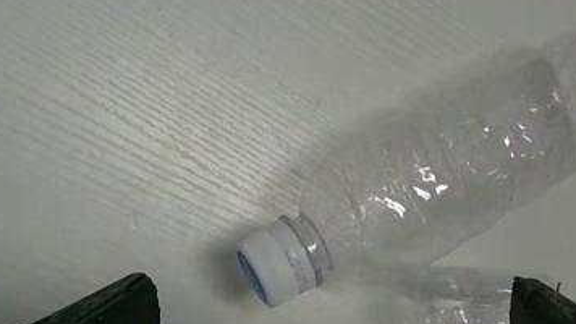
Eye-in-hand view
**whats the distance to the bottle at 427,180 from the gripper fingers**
About 122mm.

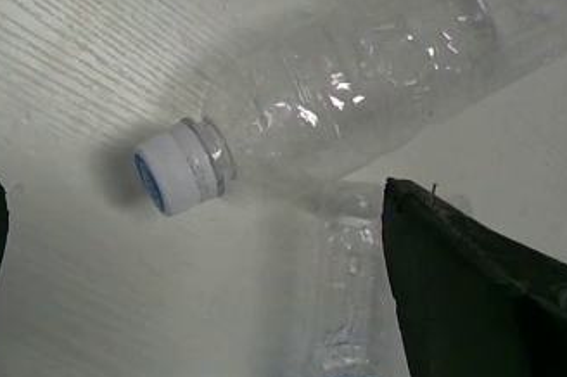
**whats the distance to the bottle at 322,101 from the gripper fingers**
About 114mm.

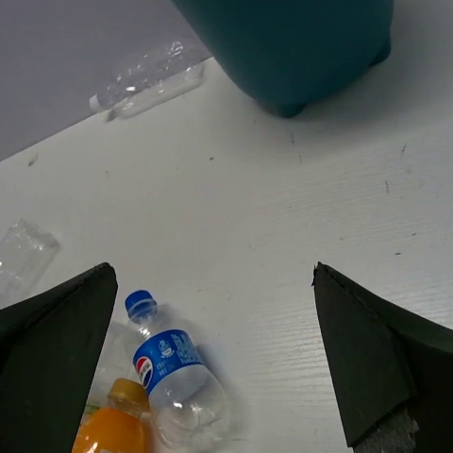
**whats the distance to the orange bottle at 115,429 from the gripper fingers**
About 249mm.

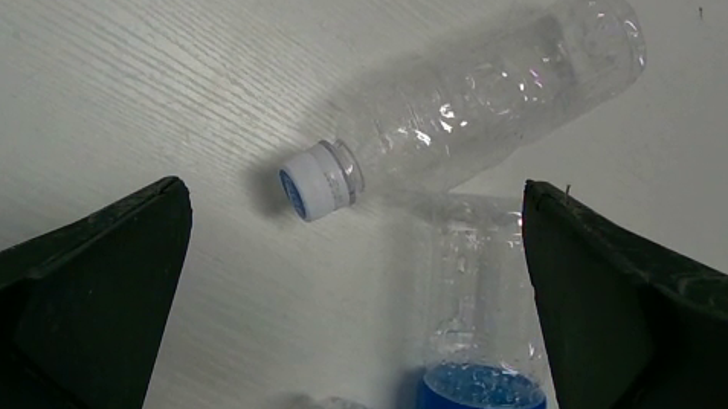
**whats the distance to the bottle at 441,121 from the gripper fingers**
About 130mm.

